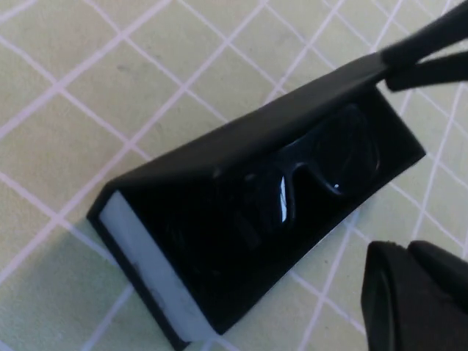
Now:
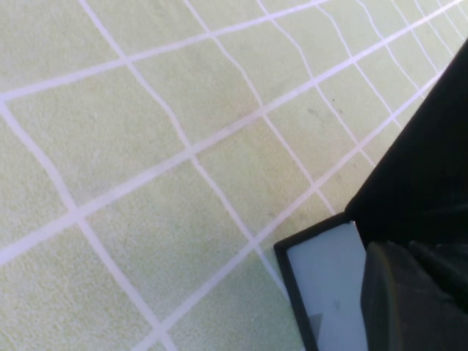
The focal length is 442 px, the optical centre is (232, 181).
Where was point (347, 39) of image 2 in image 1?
out of view
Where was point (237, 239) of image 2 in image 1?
[39, 221]
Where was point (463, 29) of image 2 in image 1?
out of view
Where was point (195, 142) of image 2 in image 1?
out of view
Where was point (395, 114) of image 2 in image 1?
[231, 38]
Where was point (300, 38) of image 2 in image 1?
out of view
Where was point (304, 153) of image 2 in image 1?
[115, 114]
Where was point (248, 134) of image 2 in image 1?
[44, 116]
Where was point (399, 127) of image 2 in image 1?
[236, 50]
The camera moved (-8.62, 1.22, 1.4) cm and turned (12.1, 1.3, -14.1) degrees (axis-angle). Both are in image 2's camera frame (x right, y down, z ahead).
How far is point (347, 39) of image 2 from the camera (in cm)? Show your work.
In image 1: out of view, so can't triangulate
Estimated depth ≈ 25.6 cm
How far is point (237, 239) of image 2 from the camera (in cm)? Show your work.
In image 1: (39, 221)
Lens distortion: small
Corrected for the turn = (39, 221) rotated by (-12.1, -1.3, 14.1) degrees = (5, 266)
Shift in x = 5 - 237 = -232 px
Pixels from centre = 5 - 232 = -227 px
Depth = (focal length × move right - pixels from centre × move ahead) / shift = (442 × (-8.62) - (-227) × 1.4) / (-232) = (-3810.04 - (-317.8)) / (-232) = -3492.24 / (-232) = 15.1 cm
